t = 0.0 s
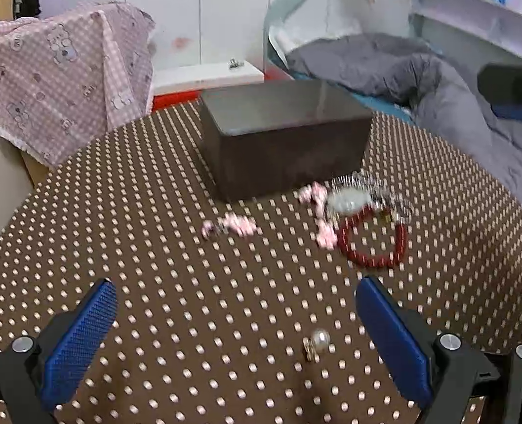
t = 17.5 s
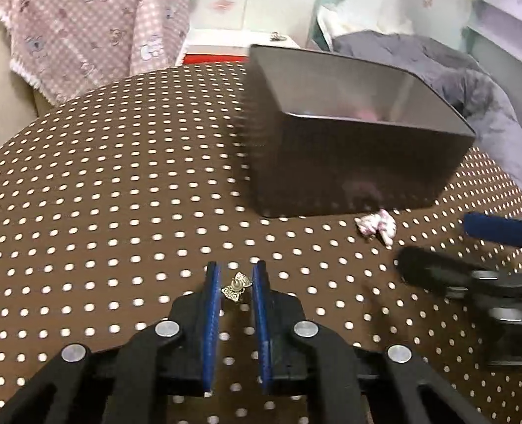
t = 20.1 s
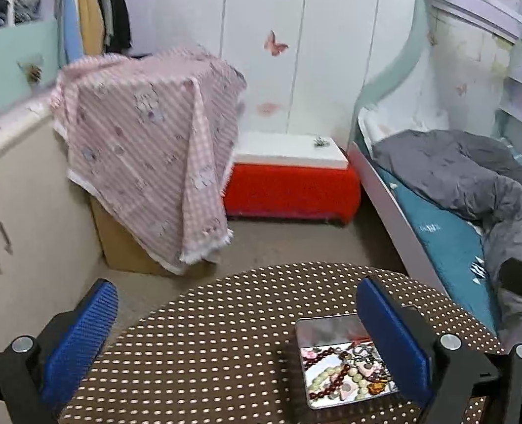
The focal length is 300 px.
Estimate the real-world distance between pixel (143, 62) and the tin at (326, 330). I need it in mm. about 1141 mm
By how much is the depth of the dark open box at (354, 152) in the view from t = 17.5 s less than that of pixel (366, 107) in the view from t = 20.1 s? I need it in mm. 1411 mm
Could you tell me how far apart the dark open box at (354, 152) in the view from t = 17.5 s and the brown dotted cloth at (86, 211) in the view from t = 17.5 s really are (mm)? about 149 mm
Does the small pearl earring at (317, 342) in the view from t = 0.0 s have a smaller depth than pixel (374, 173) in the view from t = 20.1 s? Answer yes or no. yes
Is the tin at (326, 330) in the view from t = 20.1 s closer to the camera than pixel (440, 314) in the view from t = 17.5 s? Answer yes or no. no
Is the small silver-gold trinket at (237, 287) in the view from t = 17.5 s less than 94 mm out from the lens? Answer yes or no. no
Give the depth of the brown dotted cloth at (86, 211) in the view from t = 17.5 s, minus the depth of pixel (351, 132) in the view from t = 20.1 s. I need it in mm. -1530 mm
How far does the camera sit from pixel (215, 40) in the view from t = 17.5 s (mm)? about 1250 mm
